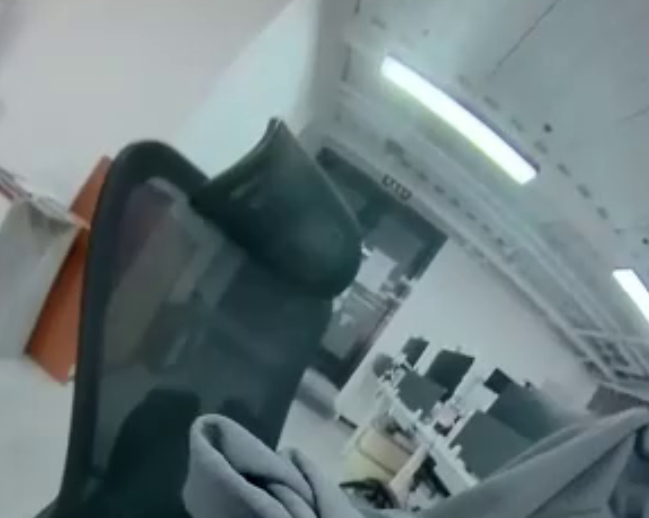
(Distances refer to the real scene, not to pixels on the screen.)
Between pixel (41, 277) and pixel (478, 247), the distance is 4.10 m.
In this image, the depth of pixel (378, 347) is roughly 4.14 m.
Comparing pixel (41, 277) with pixel (423, 489), the object at greater depth is pixel (423, 489).
The estimated distance from pixel (609, 200) to pixel (423, 489) is 3.19 m.
Pixel (175, 132) and pixel (331, 231) sit about 1.36 m from each other.
